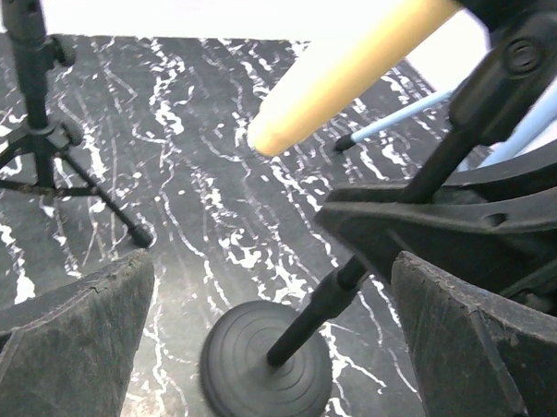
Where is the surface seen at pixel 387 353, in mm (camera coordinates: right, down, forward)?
(105, 140, 381)

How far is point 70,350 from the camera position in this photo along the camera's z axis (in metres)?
0.089

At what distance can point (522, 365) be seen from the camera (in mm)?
70

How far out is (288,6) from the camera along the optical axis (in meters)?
0.681

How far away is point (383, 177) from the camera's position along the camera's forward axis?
0.548m

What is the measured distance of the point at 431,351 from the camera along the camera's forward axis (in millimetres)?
111

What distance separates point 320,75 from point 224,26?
55.0cm

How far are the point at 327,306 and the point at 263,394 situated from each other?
131mm

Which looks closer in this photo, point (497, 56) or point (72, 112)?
point (497, 56)

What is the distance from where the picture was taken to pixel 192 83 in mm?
541

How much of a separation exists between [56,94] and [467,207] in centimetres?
45.6

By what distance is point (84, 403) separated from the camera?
0.315 feet

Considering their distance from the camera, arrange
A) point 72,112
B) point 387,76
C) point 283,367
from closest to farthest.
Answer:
point 283,367 < point 72,112 < point 387,76

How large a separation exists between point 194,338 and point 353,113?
1.427 ft

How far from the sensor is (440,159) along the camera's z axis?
0.153 metres

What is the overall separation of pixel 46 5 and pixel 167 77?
0.564 feet

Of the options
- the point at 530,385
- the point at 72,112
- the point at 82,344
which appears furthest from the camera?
the point at 72,112

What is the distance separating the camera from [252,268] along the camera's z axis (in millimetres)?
391

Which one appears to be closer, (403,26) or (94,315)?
(94,315)

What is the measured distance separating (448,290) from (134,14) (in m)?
0.600

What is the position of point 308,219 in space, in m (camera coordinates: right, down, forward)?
(0.034, 0.012, 0.455)

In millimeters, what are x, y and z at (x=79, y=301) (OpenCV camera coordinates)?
(-47, 22, 94)

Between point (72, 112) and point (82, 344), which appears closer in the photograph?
point (82, 344)
